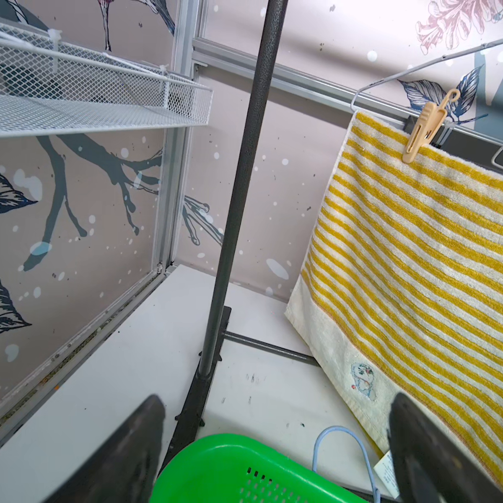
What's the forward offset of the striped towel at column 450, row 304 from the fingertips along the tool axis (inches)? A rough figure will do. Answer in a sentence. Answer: For the fingertips to be even with the striped towel at column 450, row 304, the arm must advance 7 in.
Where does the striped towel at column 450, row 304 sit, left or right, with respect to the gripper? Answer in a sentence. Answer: To center on the striped towel at column 450, row 304, the arm must translate right.
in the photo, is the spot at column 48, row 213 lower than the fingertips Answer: No.
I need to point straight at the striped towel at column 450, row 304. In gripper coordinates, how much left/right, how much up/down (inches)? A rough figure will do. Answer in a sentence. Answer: The in-plane displacement from the gripper axis to the striped towel at column 450, row 304 amounts to 7 in to the right and 4 in down.
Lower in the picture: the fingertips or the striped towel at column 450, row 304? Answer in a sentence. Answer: The fingertips are lower in the picture.
